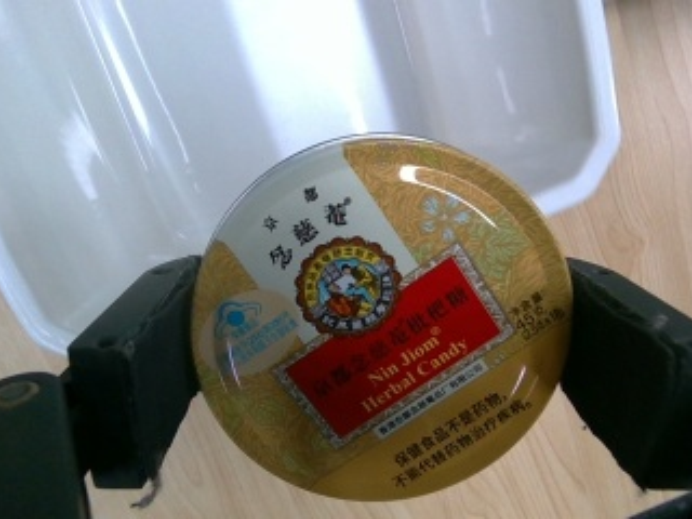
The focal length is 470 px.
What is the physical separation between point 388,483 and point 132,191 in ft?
0.672

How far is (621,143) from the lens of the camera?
0.891 ft

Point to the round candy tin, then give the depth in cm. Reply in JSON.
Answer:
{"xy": [381, 314], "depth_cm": 7.9}

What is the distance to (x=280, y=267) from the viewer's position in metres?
0.076

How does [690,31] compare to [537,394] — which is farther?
[690,31]

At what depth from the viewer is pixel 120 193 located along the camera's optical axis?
0.236 meters

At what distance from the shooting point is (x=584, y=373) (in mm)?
84

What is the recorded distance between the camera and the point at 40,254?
0.446 feet

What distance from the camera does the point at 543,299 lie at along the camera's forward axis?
0.081 meters

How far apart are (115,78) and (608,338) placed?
0.781 ft

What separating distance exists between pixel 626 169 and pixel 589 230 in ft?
0.132

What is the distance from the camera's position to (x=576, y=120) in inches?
5.69

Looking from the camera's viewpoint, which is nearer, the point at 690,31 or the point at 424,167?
the point at 424,167

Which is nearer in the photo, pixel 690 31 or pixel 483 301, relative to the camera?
pixel 483 301

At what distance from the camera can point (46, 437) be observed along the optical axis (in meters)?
0.054

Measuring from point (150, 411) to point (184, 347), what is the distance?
0.046 ft

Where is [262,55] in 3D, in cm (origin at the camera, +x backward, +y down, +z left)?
(-23.4, -10.2, 4.2)

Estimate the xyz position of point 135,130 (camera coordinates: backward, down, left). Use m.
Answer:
(-0.232, -0.064, 0.106)
